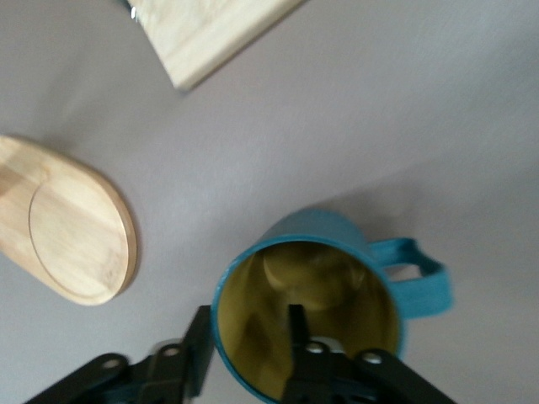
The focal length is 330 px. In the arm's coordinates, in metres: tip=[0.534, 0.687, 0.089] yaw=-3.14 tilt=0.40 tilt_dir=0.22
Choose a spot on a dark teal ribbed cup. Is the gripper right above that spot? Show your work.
Dark teal ribbed cup: at (325, 304)
Going straight down, the gripper lands at: (250, 321)
Offset right in the image ≈ 0.023 m
Offset up in the image ≈ -0.021 m (as if seen from straight overhead; perspective puts the point's pixel above the landing spot)
Image right, in the arm's axes = (cos(yaw), sin(yaw)) = (cos(-3.14), sin(-3.14)) = (-1.000, -0.002)
Image up, in the arm's axes = (-sin(yaw), cos(yaw)) = (0.002, -1.000)
Move = offset right * image right + offset up * image up = 0.023 * (-1.000, -0.002) + (-0.021) * (0.002, -1.000) = (-0.023, 0.021) m
New position = tip + move = (0.534, 0.687) + (-0.023, 0.021) = (0.511, 0.708) m
Distance to move = sqrt((-0.023)^2 + 0.021^2) = 0.031 m
Lined up (within 0.02 m)? 0.031 >= 0.02, so no
